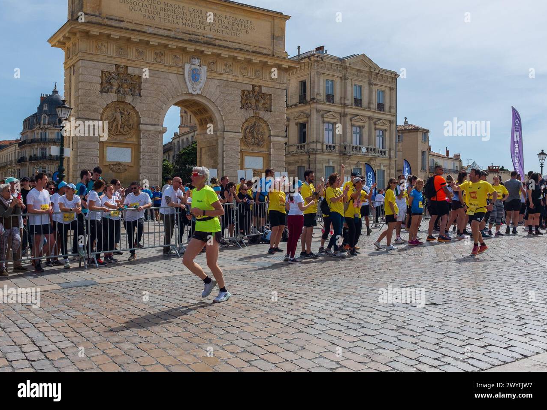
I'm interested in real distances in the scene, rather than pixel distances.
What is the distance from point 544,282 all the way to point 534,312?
7.73 ft

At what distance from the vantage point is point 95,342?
502 centimetres

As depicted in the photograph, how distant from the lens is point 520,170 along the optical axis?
88.2 feet

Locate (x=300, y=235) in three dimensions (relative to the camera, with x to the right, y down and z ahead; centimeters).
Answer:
(66, 72, 1215)

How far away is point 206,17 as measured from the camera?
1084 inches

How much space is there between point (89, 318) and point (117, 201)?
6132 millimetres

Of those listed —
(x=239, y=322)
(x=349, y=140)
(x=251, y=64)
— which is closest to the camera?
(x=239, y=322)

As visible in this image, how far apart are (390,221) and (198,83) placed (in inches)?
678

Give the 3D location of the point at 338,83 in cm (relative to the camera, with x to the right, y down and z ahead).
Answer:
(626, -1168, 4886)

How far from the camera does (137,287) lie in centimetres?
807

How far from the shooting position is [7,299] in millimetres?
7152

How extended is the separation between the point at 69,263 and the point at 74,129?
620 inches

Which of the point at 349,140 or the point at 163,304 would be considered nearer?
the point at 163,304

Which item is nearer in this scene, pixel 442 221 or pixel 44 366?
pixel 44 366

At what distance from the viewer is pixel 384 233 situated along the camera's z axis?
13.3 metres

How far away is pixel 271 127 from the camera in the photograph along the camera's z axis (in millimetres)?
30360

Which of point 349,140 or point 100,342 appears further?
point 349,140

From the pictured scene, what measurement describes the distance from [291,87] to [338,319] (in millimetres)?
45529

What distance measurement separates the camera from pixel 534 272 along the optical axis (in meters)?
9.19

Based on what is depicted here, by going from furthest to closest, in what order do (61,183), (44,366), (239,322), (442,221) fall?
(442,221)
(61,183)
(239,322)
(44,366)

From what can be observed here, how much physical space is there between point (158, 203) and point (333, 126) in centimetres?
3062

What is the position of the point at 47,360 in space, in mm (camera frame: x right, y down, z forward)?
(-2013, 1381, 4537)

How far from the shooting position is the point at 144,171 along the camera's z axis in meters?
26.2
